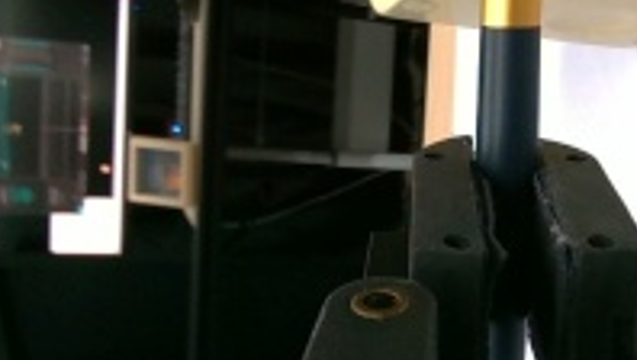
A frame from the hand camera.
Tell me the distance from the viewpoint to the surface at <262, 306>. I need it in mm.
1875
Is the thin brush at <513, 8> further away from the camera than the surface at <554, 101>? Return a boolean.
False
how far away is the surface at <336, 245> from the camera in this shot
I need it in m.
1.916
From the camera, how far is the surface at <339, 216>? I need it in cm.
190.7
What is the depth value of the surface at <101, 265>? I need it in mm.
1580
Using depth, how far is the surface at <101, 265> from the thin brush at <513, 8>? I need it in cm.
158.8
